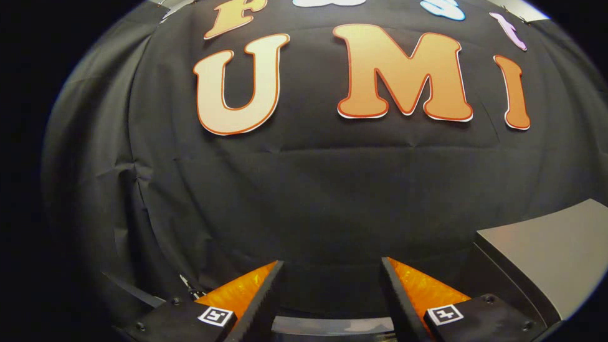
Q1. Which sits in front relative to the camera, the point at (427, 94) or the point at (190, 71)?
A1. point at (427, 94)

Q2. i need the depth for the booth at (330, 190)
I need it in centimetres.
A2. 44.0

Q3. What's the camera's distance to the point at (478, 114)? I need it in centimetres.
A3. 34.0

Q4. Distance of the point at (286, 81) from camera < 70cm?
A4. Yes.

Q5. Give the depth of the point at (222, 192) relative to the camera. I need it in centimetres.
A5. 50.7

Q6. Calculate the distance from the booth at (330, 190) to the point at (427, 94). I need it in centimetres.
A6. 33.3

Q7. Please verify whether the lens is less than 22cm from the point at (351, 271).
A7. No.

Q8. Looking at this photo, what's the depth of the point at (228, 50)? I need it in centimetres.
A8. 44.1

